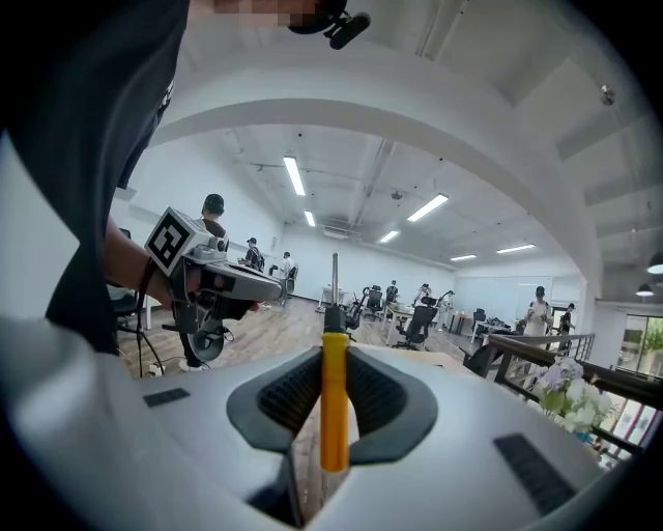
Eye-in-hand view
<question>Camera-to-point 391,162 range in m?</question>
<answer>2.70</answer>
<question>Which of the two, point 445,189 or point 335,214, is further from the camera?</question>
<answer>point 335,214</answer>
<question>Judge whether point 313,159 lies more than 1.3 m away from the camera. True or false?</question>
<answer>true</answer>
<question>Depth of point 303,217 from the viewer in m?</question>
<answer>5.65</answer>
